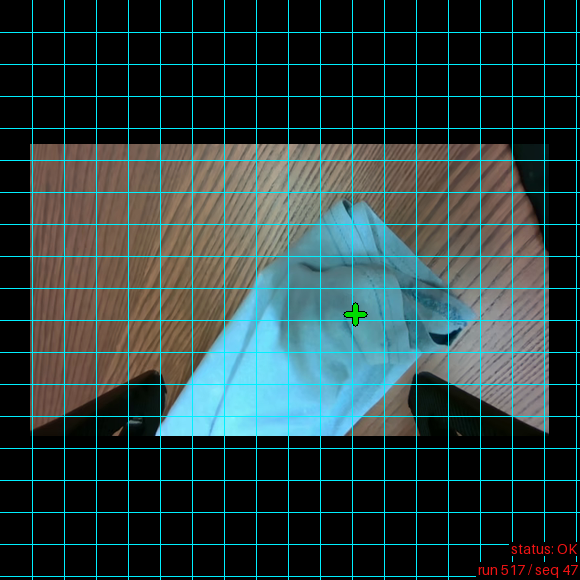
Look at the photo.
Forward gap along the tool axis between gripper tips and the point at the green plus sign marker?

7 cm.

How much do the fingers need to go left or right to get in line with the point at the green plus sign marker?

Right by 4 cm.

